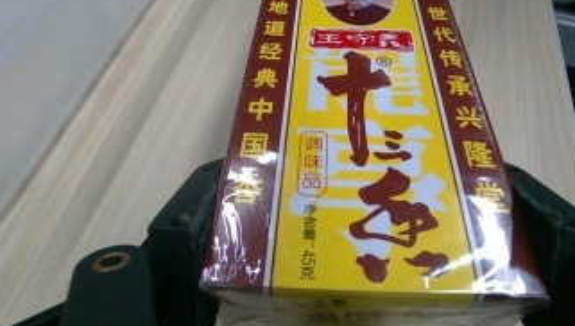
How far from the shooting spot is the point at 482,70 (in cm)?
19.6

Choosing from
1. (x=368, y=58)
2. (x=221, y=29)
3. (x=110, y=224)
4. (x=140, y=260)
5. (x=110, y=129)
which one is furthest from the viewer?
(x=221, y=29)

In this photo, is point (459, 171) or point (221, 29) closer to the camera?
point (459, 171)

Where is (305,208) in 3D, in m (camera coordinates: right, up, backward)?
(0.004, -0.009, -0.076)

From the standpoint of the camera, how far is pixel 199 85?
0.188 m

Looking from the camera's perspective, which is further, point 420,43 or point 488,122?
point 420,43

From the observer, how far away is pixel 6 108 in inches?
5.34

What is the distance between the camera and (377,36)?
11.1cm

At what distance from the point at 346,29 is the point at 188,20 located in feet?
0.411

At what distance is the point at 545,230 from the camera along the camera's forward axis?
2.65 inches

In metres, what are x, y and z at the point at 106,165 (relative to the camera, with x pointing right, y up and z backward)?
(-0.073, -0.001, -0.165)

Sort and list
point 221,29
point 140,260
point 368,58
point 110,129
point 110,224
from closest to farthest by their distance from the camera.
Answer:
point 140,260 → point 368,58 → point 110,224 → point 110,129 → point 221,29

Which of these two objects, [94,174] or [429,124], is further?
[94,174]

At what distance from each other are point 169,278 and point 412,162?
2.09 inches

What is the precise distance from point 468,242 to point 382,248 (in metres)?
0.016

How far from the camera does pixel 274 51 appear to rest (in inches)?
4.21

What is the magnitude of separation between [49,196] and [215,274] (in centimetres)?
11.9

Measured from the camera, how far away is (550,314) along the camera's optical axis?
0.067 m

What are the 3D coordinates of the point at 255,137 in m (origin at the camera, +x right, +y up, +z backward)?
(-0.007, 0.006, -0.088)

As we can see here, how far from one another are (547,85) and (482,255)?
16.8cm

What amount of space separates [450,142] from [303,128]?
0.108 ft

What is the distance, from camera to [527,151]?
17.0cm

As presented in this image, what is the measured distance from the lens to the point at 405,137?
0.085m
